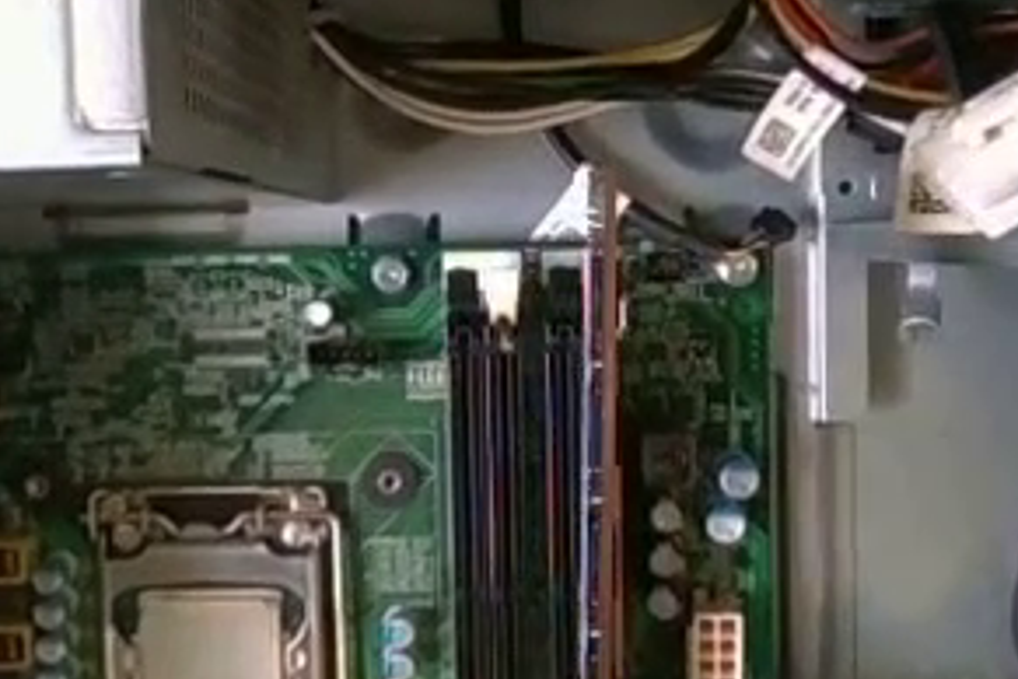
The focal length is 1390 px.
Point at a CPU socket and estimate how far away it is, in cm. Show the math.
Position in the image: (222, 575)
Edge pixels: (106, 644), (334, 644)
Size in the image = 334 - 106 = 228 px
Real size ≈ 4.7 cm
Depth = focal length * real size / size in the image = 1390 * 4.7 / 228 = 28.7 cm
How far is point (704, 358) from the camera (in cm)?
29.2
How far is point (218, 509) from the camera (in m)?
0.29
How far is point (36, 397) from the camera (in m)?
0.29
